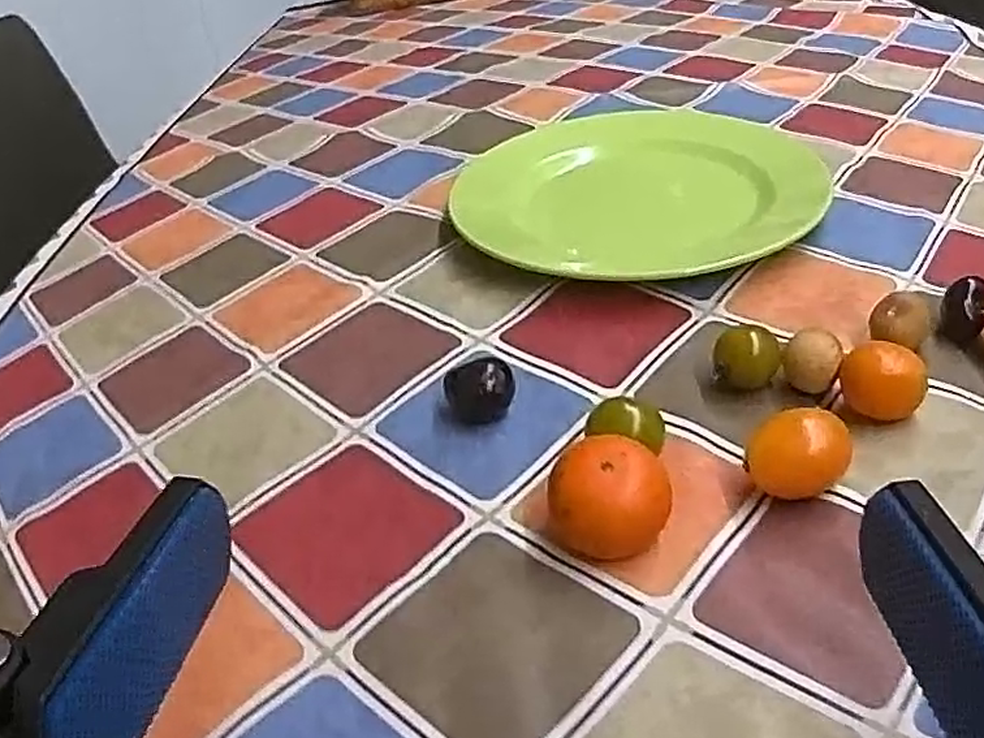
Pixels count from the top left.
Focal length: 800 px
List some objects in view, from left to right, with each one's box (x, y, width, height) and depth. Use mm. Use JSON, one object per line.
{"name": "black round fruit", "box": [443, 355, 72, 69], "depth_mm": 307}
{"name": "green plate", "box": [449, 109, 384, 172], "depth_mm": 468}
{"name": "small orange fruit", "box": [547, 435, 126, 127], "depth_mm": 236}
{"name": "green fruit", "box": [586, 396, 80, 58], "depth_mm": 274}
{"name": "green fruit", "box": [713, 324, 69, 68], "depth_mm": 303}
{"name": "small orange fruit", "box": [745, 407, 108, 94], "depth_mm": 249}
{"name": "brown round fruit", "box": [782, 329, 63, 67], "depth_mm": 296}
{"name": "small orange fruit", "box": [838, 341, 91, 82], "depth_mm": 277}
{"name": "brown round fruit", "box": [868, 292, 72, 61], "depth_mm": 308}

